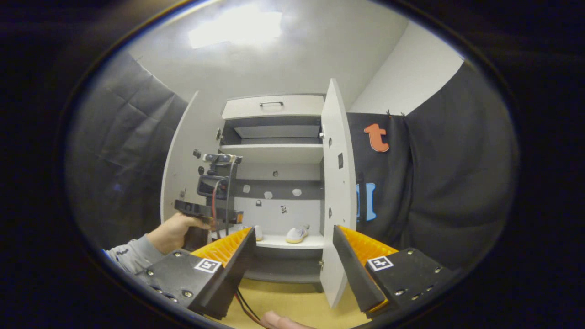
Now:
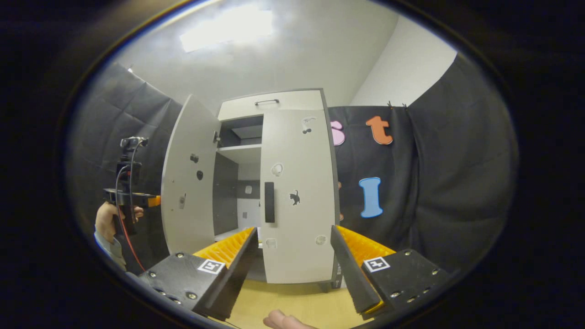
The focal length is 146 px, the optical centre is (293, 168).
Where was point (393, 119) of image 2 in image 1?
[391, 127]
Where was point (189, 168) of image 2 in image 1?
[191, 163]
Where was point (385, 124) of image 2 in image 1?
[383, 132]
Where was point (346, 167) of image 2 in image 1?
hidden
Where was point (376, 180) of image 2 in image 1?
[371, 185]
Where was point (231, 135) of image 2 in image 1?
[233, 134]
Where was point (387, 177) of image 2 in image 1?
[382, 183]
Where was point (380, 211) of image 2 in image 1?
[373, 216]
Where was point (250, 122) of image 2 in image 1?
[253, 122]
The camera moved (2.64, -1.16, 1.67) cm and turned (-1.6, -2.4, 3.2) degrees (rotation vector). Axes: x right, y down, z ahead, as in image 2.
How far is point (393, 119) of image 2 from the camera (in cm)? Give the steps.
Match in image 1: (391, 127)
Lens distortion: too large to triangulate
Depth by eye ≈ 98.4 cm
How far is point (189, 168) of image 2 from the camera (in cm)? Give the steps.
Match in image 1: (191, 163)
Lens distortion: too large to triangulate
Depth by eye ≈ 41.9 cm
